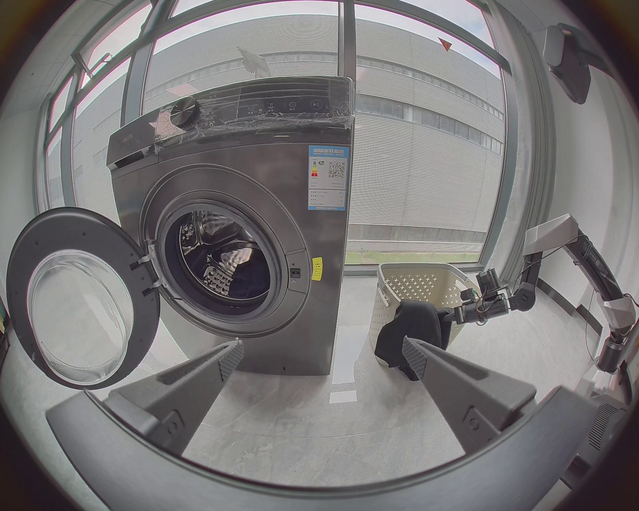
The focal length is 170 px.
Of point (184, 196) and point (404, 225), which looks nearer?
point (184, 196)

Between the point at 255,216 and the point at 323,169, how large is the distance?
0.151 m

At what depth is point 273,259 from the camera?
350mm

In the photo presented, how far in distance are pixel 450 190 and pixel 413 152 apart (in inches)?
16.68

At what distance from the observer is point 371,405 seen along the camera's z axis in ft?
1.514

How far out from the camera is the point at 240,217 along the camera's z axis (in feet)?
1.010

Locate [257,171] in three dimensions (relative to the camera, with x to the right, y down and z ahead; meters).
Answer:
(-0.106, -0.144, 0.269)

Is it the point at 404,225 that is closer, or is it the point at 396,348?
the point at 396,348

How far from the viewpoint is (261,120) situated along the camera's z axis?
22.4 cm

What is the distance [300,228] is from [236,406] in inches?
24.86

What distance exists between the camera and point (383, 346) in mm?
472

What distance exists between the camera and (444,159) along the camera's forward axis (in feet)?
3.119

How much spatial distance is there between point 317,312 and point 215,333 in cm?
33.0

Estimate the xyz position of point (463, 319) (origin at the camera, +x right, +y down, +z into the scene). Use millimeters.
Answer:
(390, 174, 367)

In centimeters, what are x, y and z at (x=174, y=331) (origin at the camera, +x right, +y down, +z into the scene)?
(-51.3, 27.0, 46.7)

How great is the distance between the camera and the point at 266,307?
408 millimetres

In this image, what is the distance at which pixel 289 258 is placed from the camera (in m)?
0.354

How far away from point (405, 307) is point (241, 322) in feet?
1.470

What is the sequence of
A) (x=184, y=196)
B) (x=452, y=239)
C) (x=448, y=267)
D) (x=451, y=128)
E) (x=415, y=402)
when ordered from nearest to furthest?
(x=184, y=196)
(x=415, y=402)
(x=448, y=267)
(x=451, y=128)
(x=452, y=239)

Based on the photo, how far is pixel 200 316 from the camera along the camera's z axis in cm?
43.3

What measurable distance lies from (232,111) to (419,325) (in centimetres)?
63.7

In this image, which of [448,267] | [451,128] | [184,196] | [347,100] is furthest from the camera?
[451,128]
